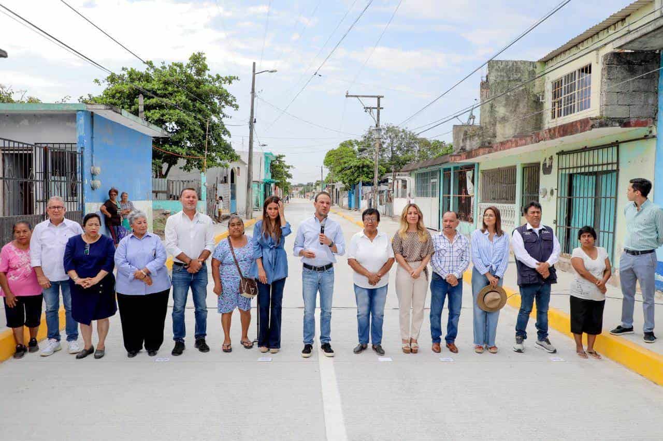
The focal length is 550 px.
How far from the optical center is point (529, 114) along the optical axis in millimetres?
15492

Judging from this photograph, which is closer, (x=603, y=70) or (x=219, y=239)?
(x=603, y=70)

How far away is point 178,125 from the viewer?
79.0ft

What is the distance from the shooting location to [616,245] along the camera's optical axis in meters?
9.95

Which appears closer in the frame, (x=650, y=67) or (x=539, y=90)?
(x=650, y=67)

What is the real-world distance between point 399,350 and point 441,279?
35.9 inches

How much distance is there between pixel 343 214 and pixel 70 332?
3686cm

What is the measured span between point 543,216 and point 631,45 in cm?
553

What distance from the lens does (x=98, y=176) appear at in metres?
12.8

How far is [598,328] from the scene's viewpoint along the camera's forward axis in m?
5.78

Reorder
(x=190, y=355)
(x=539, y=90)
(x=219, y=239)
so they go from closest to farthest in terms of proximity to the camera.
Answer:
1. (x=190, y=355)
2. (x=539, y=90)
3. (x=219, y=239)

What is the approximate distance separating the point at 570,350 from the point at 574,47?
31.4 ft

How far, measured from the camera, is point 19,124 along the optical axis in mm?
12320

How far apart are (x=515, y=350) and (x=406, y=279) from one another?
4.85 ft

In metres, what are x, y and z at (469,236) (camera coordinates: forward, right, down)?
(19.47, 4.91, 0.58)

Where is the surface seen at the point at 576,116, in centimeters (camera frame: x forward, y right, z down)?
(1303, 585, -248)

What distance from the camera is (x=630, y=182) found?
239 inches

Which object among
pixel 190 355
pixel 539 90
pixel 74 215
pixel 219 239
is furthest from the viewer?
pixel 219 239

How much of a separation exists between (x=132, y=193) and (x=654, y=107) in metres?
12.8

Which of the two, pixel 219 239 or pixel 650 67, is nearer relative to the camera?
pixel 650 67

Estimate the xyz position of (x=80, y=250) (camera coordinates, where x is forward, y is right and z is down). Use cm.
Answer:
(546, -252, 30)

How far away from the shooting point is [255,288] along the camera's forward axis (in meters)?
5.82

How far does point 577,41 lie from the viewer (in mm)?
12852
